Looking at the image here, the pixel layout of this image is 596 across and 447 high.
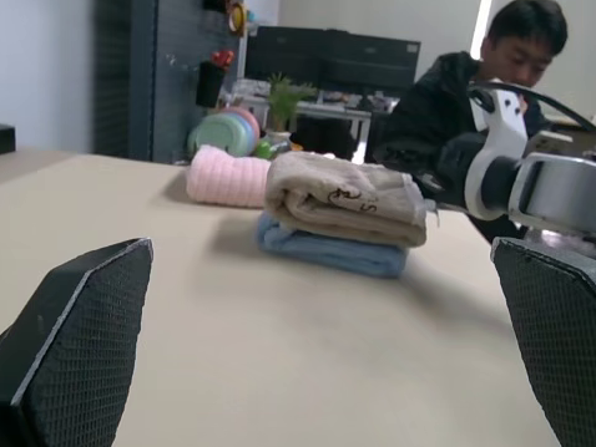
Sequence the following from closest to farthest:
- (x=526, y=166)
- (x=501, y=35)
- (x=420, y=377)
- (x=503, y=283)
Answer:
(x=503, y=283) < (x=420, y=377) < (x=526, y=166) < (x=501, y=35)

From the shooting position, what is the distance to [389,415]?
10.42 inches

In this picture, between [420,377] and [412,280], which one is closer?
[420,377]

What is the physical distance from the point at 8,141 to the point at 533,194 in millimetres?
699

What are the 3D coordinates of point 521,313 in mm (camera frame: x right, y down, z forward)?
(41, 16, 92)

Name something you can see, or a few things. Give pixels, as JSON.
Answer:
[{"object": "person", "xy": [435, 105]}]

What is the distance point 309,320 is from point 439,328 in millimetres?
98

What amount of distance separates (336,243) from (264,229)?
0.070 meters

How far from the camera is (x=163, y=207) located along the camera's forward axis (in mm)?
564

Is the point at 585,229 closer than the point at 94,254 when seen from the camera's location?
No

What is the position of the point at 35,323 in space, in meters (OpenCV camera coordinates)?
(-0.035, 0.013, 0.064)

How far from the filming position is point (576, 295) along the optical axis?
0.076m

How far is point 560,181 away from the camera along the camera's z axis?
372 mm

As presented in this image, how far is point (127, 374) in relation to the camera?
0.087 metres

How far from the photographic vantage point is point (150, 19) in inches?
42.06

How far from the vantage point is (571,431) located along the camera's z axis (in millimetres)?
77

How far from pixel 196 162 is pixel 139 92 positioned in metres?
0.617

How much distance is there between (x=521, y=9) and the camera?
1.186 meters
